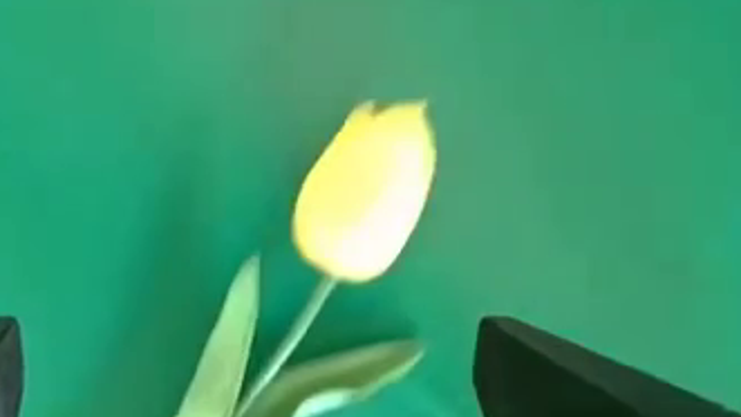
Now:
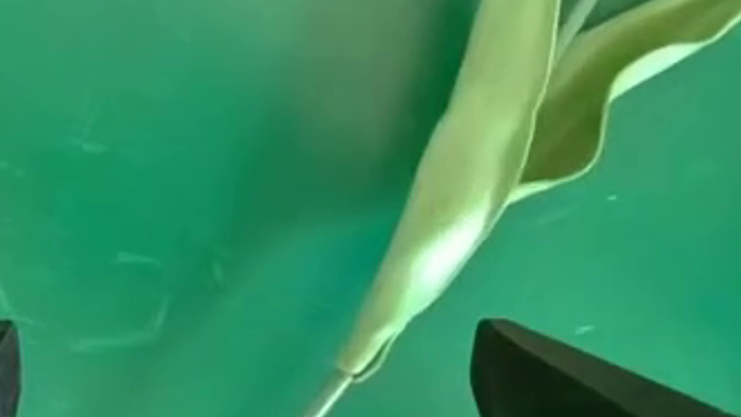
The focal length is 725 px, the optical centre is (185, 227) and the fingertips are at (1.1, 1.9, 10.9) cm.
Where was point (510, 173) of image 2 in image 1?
out of view
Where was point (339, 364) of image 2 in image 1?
out of view
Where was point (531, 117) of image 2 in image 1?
out of view
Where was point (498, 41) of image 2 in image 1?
[206, 384]
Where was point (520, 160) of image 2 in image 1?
out of view
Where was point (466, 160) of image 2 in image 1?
out of view
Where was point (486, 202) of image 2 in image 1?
out of view
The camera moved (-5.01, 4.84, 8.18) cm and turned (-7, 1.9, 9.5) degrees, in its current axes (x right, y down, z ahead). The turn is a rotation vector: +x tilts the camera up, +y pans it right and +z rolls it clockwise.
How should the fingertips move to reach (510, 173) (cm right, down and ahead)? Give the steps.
Same point in image 1: out of view, so can't triangulate
Estimated depth: about 13.9 cm
Right of the camera = (x - centre x) * depth / focal length = (510 - 185) * 13.9 / 725 = 6.2 cm
Down from the camera = (y - centre y) * depth / focal length = (173 - 227) * 13.9 / 725 = -1.0 cm
From the fingertips = (right, down, depth) - fingertips = (6.2, -1.0, 13.9) - (1.1, 1.9, 10.9) = (5.1, -2.9, 3.0) cm
Between the fingers? no
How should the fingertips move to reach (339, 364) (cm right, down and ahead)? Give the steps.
Same point in image 1: out of view, so can't triangulate
Estimated depth: about 16.0 cm
Right of the camera = (x - centre x) * depth / focal length = (339 - 185) * 16.0 / 725 = 3.4 cm
Down from the camera = (y - centre y) * depth / focal length = (364 - 227) * 16.0 / 725 = 3.0 cm
From the fingertips = (right, down, depth) - fingertips = (3.4, 3.0, 16.0) - (1.1, 1.9, 10.9) = (2.3, 1.1, 5.1) cm
Between the fingers? no
